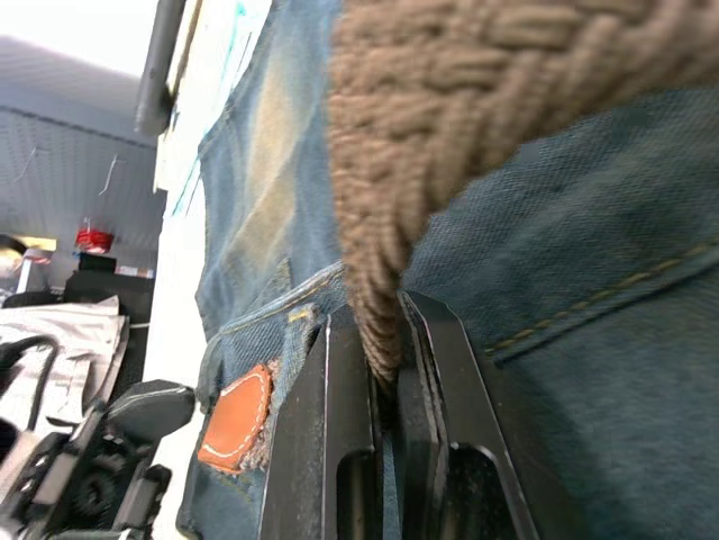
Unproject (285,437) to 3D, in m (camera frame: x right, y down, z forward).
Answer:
(-0.010, 0.024, 0.062)

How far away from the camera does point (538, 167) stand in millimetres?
92

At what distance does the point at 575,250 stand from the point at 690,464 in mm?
39

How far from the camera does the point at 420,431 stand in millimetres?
59

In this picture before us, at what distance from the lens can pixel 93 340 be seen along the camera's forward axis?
1179 millimetres

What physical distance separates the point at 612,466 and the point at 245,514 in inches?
6.69

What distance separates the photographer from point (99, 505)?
19.6cm

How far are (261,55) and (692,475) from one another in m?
0.317

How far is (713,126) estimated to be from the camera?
0.072 m

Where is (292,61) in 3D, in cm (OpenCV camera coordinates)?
(-3.7, -11.5, 24.6)

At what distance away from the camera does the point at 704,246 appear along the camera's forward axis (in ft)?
0.236

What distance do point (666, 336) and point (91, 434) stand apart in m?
0.225

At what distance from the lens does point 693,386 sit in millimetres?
69

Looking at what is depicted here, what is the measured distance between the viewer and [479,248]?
0.102m

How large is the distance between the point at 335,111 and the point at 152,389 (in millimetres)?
200

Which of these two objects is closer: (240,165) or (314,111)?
(314,111)

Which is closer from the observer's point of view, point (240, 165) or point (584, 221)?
point (584, 221)

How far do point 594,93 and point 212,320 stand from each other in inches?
11.76

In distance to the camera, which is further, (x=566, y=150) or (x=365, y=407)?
(x=566, y=150)

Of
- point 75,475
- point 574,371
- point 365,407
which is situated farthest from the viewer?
point 75,475

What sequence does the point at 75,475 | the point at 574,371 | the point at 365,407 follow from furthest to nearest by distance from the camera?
the point at 75,475 > the point at 574,371 > the point at 365,407

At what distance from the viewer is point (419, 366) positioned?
6.7cm

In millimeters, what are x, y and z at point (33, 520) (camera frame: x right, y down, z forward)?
(-140, 109, 188)
